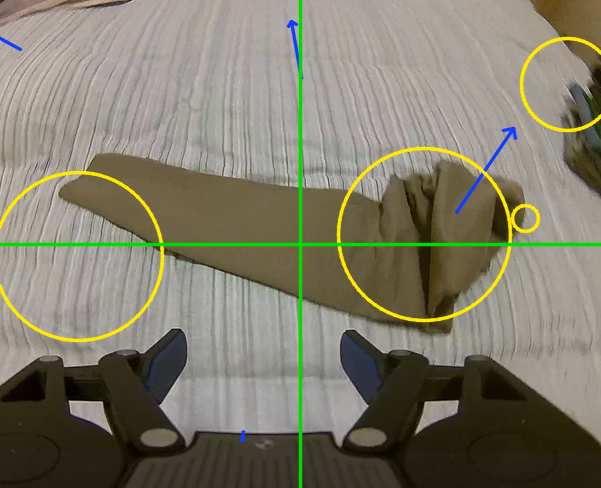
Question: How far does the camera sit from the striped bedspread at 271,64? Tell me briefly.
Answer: Looks like 57.1 centimetres.

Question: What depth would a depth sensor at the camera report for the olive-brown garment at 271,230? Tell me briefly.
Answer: The camera is 42.2 centimetres from the olive-brown garment at 271,230.

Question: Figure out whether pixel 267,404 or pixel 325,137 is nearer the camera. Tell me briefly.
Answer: Should be pixel 267,404.

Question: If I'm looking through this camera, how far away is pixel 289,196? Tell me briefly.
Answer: Maybe 44.8 centimetres.

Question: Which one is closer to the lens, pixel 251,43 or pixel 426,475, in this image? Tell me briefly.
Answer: Going with pixel 426,475.

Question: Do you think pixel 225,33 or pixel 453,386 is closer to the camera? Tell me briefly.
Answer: Pretty sure it's pixel 453,386.

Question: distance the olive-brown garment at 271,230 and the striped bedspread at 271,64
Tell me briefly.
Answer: I'd say 34.0 centimetres.

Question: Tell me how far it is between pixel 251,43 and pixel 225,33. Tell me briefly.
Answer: ~6.7 centimetres

